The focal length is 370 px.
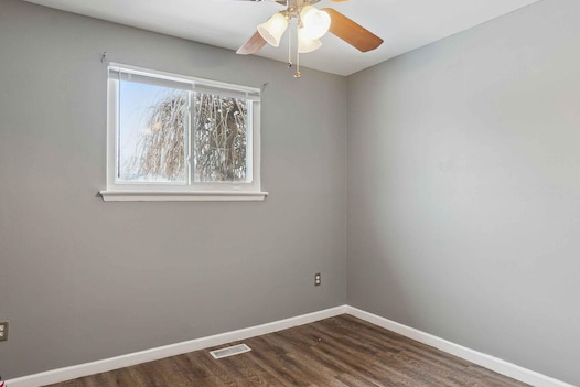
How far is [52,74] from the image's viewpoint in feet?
7.91

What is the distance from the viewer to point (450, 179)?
285 cm

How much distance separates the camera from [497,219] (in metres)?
2.55

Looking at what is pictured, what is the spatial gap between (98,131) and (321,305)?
2.45 metres

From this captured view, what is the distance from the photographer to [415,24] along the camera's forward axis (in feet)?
8.74

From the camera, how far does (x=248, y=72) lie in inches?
126

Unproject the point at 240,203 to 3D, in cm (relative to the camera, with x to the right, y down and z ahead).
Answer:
(-41, 8, 313)

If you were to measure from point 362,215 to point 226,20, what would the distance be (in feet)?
6.79

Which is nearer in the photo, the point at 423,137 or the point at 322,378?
the point at 322,378

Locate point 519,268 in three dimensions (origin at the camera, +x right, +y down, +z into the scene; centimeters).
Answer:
(150, 49, 242)

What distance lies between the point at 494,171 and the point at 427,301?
1148 mm

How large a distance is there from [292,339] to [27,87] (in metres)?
2.61

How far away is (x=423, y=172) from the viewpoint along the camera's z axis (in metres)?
3.05

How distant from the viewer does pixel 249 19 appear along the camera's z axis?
2.59 m

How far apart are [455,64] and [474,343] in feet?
6.73

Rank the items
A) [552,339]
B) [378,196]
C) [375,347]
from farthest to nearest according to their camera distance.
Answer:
[378,196] → [375,347] → [552,339]

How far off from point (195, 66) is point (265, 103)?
0.65 meters

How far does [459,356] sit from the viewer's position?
9.01ft

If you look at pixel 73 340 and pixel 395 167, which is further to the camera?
pixel 395 167

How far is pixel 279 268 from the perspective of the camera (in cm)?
335

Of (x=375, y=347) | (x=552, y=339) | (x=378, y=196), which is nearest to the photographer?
(x=552, y=339)

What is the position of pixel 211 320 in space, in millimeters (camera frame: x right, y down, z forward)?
(-629, 1013, 2975)

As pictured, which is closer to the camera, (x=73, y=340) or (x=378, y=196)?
(x=73, y=340)
